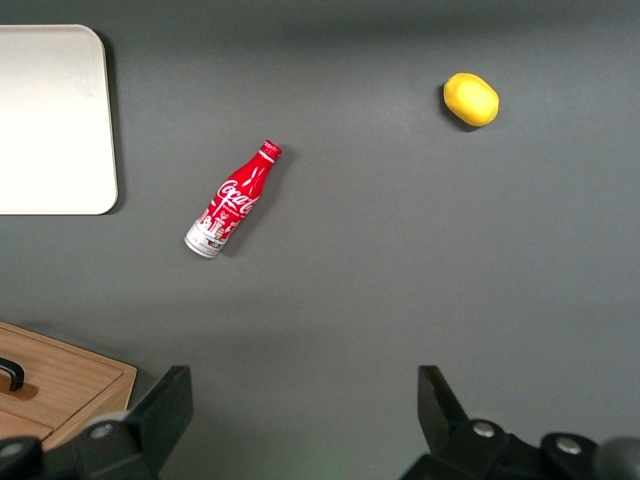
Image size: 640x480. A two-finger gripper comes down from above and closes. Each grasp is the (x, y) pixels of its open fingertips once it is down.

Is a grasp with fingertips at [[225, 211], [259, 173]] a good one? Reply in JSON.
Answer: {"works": false, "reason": "too_narrow"}

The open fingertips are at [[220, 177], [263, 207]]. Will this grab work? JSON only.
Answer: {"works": true}

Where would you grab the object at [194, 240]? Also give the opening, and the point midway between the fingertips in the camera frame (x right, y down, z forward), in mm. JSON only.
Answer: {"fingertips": [[218, 183], [257, 213]], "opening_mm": 72, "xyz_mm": [-128, -63, 570]}

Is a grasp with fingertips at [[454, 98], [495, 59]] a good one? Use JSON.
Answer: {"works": false, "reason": "finger_hits_object"}

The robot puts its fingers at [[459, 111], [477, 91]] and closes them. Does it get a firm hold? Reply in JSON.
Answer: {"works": false, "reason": "too_narrow"}

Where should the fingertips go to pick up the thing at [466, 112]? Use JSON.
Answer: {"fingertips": [[449, 122], [487, 80]]}

